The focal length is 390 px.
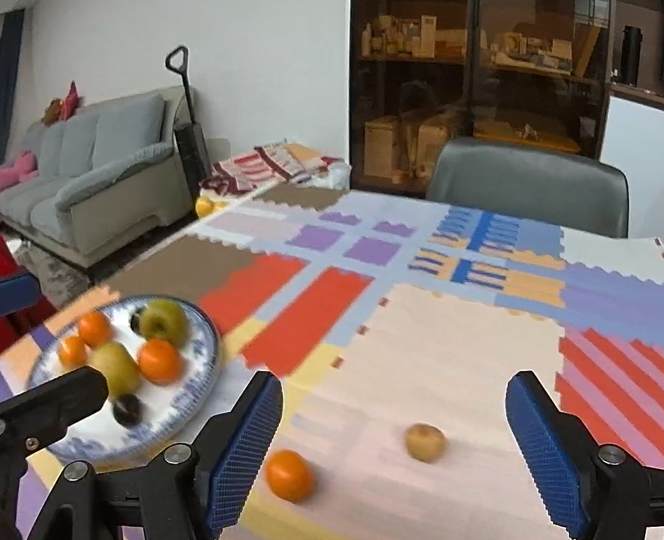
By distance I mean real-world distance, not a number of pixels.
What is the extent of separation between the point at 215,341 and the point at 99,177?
1.715 metres

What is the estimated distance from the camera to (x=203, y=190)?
147.3 centimetres

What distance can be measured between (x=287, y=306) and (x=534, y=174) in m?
0.479

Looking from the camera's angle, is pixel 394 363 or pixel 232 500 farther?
pixel 394 363

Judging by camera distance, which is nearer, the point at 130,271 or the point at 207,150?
the point at 130,271

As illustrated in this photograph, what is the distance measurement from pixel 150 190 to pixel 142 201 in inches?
3.14

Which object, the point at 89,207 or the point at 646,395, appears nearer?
the point at 646,395

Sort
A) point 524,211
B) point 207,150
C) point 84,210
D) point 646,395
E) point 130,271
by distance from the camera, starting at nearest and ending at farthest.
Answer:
1. point 646,395
2. point 130,271
3. point 524,211
4. point 84,210
5. point 207,150

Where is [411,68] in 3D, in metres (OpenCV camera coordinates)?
(0.252, -0.696, 1.181)

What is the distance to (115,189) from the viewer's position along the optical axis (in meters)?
1.711

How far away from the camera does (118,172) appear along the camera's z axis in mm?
1699

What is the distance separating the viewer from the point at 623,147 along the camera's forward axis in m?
0.784

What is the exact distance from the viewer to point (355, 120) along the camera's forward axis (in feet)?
4.252

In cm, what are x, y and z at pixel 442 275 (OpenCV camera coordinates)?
(12.9, 0.7, 43.8)

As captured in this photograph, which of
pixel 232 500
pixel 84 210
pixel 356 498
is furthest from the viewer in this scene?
pixel 84 210

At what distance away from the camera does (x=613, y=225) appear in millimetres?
530

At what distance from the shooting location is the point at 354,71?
1.191 meters

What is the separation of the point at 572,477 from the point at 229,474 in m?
0.076

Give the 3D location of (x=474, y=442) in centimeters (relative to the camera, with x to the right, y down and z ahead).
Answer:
(9.9, 12.5, 24.5)

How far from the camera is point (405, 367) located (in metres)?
0.318

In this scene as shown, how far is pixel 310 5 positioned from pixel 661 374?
5.861ft

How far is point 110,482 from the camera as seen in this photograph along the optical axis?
0.230ft

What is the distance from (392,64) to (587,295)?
1121 millimetres
